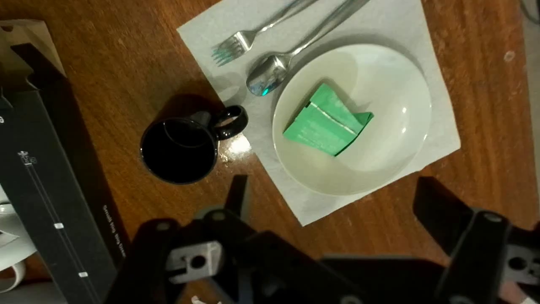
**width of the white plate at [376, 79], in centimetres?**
Just about 21.7 cm.

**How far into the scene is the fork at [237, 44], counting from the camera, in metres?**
Roughly 0.379 m.

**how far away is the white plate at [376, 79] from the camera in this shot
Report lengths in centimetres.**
Somewhere near 41.4 cm.

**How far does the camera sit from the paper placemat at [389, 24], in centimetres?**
About 39.4 cm from the camera.

